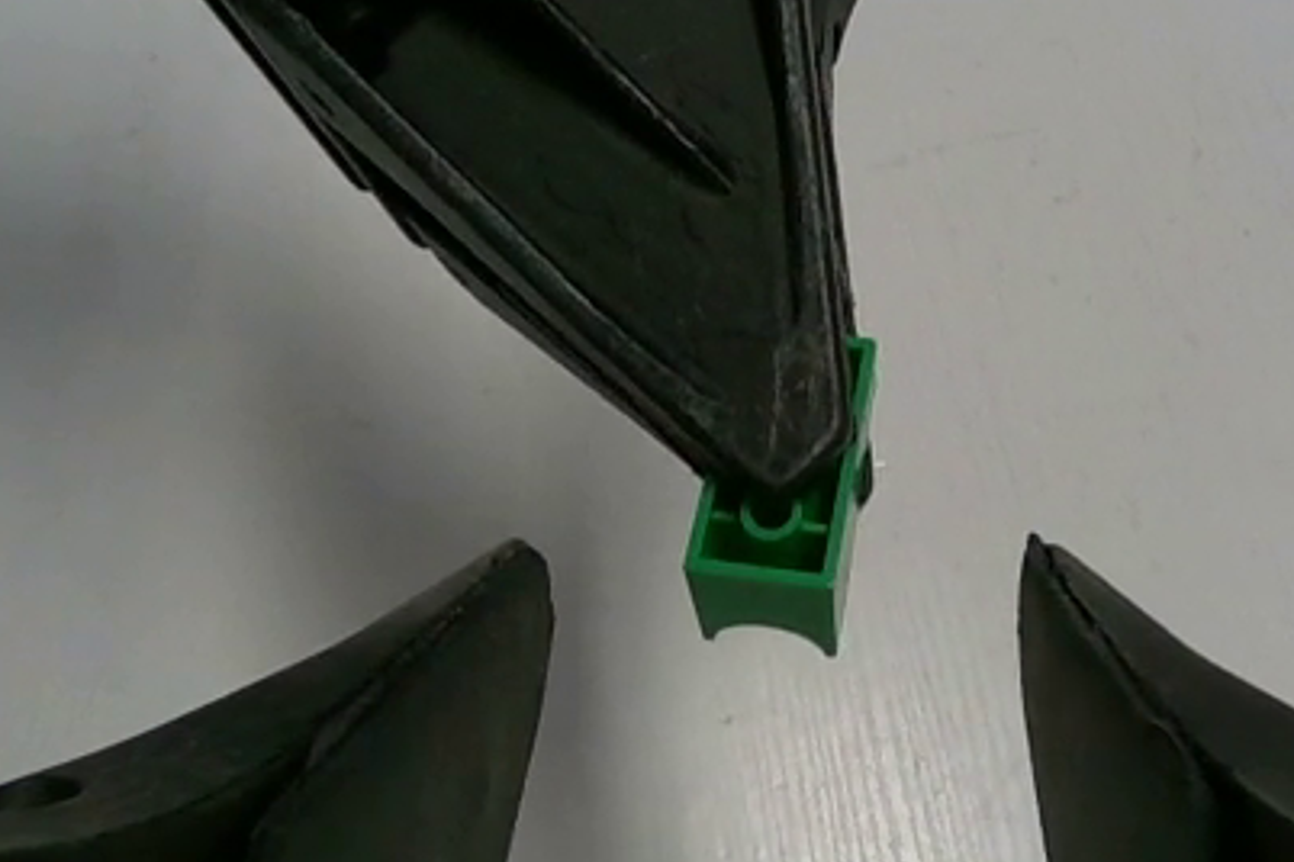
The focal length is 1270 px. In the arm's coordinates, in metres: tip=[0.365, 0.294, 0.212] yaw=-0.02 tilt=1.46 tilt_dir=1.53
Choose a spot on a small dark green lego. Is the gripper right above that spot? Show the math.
Small dark green lego: at (764, 561)
Where the gripper would land: (781, 573)
Offset right in the image ≈ -0.003 m
Offset up in the image ≈ -0.004 m
Image right, in the arm's axes = (cos(yaw), sin(yaw)) = (cos(-0.02), sin(-0.02)) = (1.000, -0.020)
Image up, in the arm's axes = (-sin(yaw), cos(yaw)) = (0.020, 1.000)
Move = offset right × image right + offset up × image up = -0.003 × (1.000, -0.020) + (-0.004) × (0.020, 1.000) = (-0.003, -0.004) m
Goal = tip + move = (0.365, 0.294) + (-0.003, -0.004) = (0.362, 0.290) m
Distance to move = √((-0.003)² + (-0.004)²) = 0.005 m
Lined up (within 0.02 m)? 0.005 < 0.02, so yes
